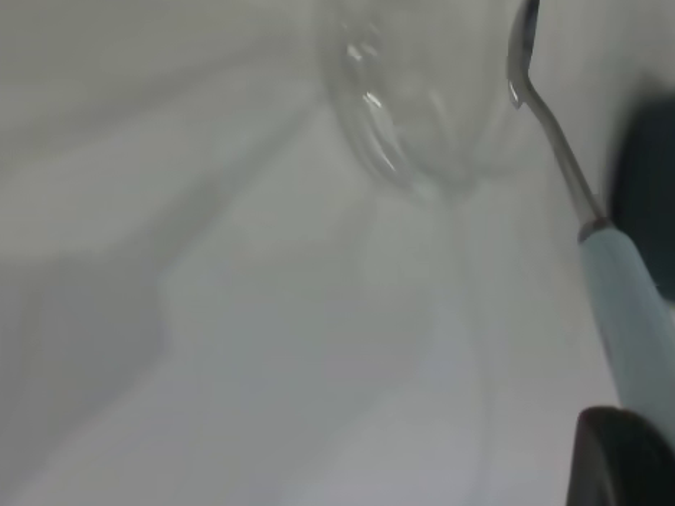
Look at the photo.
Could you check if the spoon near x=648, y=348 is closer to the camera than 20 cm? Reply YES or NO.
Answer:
YES
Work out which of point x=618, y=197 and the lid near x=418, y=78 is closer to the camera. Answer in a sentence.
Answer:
Between point x=618, y=197 and the lid near x=418, y=78, the one more in the foreground is the lid near x=418, y=78.
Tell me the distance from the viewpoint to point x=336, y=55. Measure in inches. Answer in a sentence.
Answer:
In camera coordinates, point x=336, y=55 has a depth of 8.5 in.
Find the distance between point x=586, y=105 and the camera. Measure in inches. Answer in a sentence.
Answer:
The camera is separated from point x=586, y=105 by 13.1 in.
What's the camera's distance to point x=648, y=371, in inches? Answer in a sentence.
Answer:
The estimated depth of point x=648, y=371 from the camera is 4.6 in.
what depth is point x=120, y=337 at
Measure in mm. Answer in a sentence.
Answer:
From the viewpoint of this photo, point x=120, y=337 is 177 mm away.
